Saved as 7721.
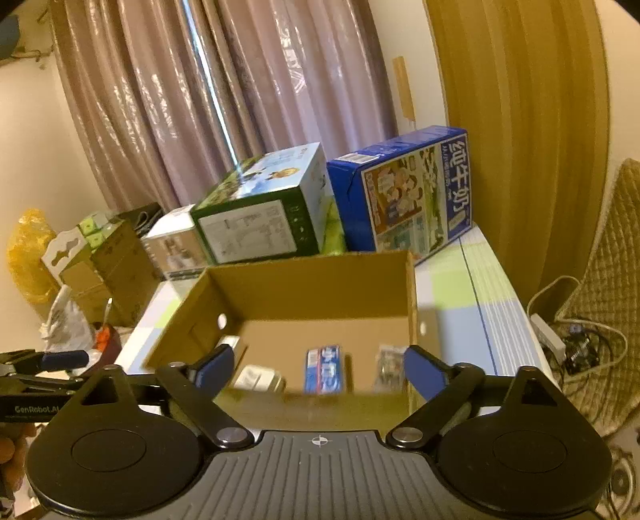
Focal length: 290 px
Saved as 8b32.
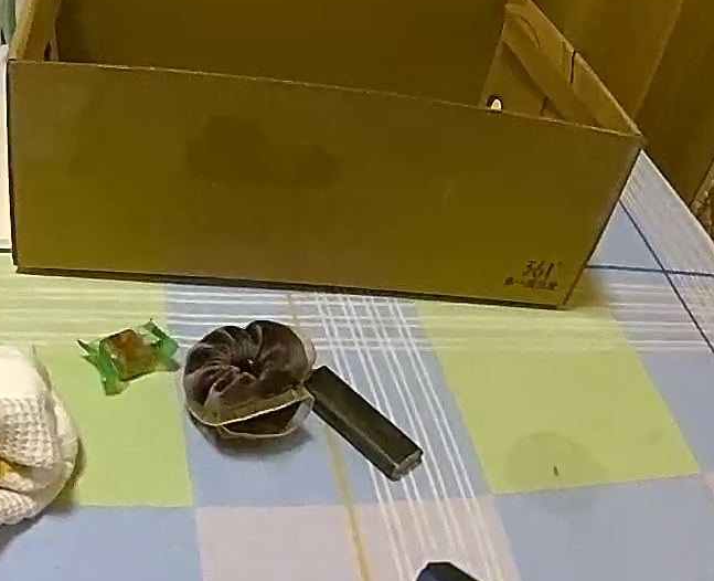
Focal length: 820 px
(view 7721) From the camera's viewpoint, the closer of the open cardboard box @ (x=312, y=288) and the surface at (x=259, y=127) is the open cardboard box @ (x=312, y=288).
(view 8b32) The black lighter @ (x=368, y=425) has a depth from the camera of 0.396 metres.
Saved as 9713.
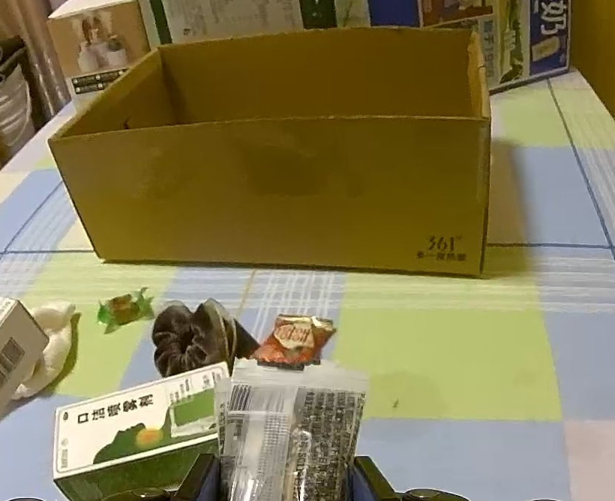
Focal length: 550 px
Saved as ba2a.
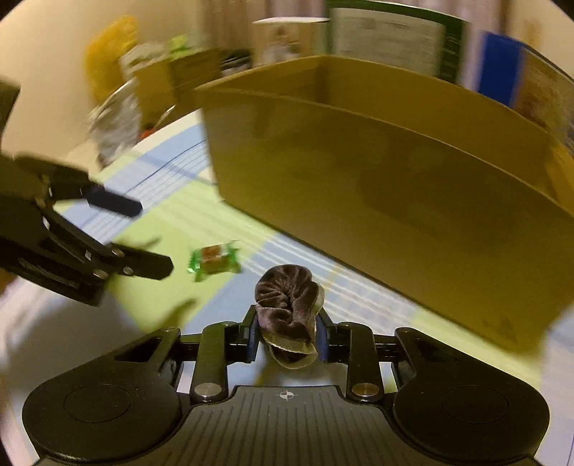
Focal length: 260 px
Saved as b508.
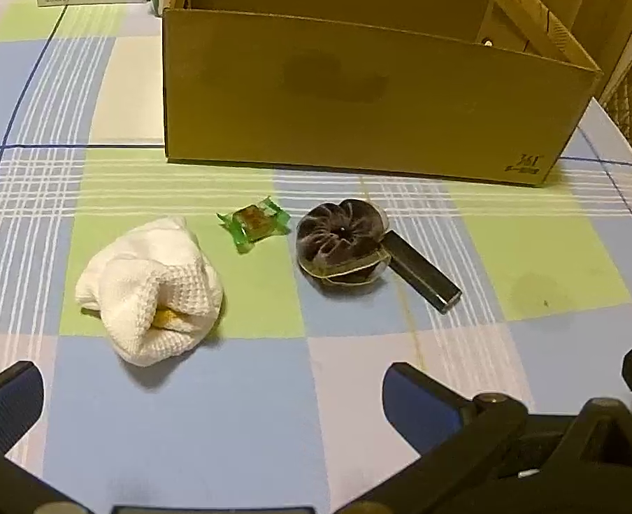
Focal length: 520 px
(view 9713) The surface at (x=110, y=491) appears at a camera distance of 0.292 metres.
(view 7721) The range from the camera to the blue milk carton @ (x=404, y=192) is 0.468 metres.
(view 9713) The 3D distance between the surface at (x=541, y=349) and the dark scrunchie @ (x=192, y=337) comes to 0.235 metres.
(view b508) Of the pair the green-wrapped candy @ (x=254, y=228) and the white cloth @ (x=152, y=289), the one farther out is the green-wrapped candy.
